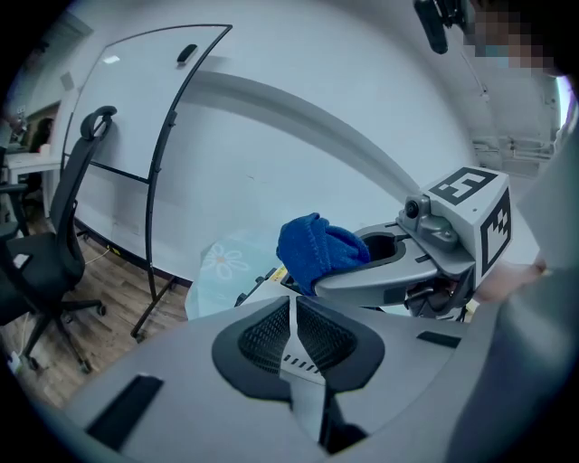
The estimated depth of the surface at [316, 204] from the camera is 35.8 in.
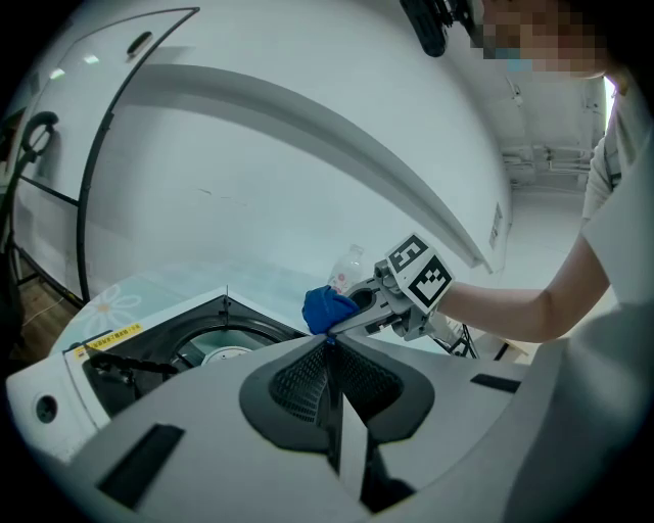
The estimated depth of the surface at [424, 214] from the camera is 38.7 in.
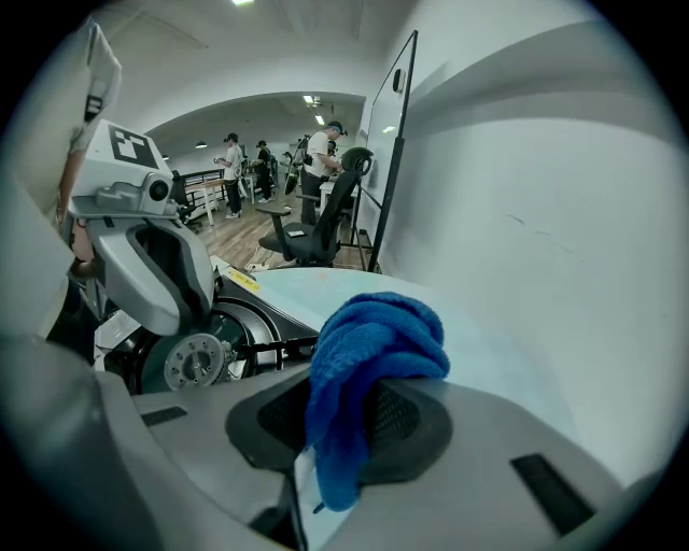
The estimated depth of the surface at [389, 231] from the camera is 59.8 in.
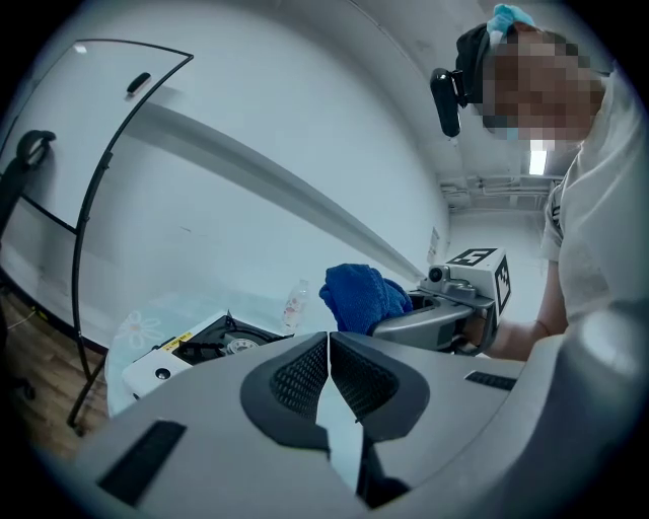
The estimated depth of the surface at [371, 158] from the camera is 42.3 in.
